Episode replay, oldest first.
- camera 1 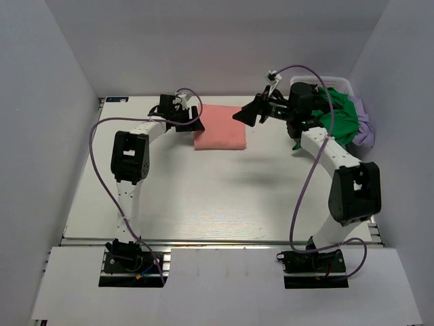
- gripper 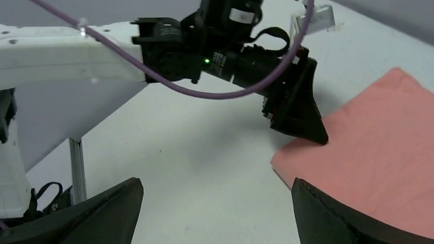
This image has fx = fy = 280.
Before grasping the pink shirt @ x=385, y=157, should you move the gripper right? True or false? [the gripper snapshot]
true
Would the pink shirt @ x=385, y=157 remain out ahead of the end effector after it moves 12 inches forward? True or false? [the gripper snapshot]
false
